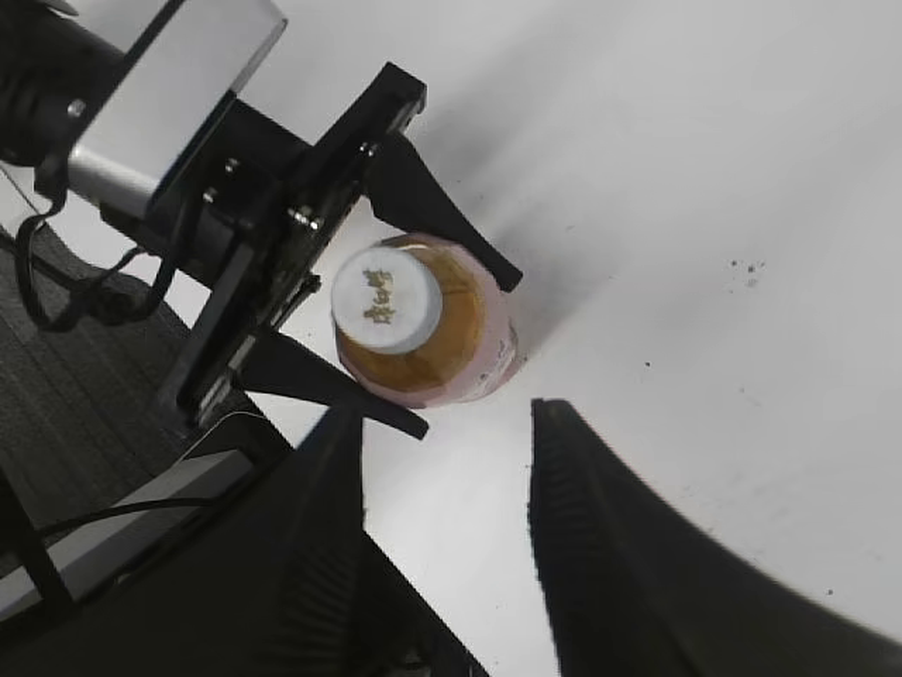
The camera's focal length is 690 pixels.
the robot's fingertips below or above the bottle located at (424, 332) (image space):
below
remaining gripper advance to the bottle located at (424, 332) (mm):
81
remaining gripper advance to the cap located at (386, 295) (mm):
79
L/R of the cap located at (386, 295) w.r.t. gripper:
left
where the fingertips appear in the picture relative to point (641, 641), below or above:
above
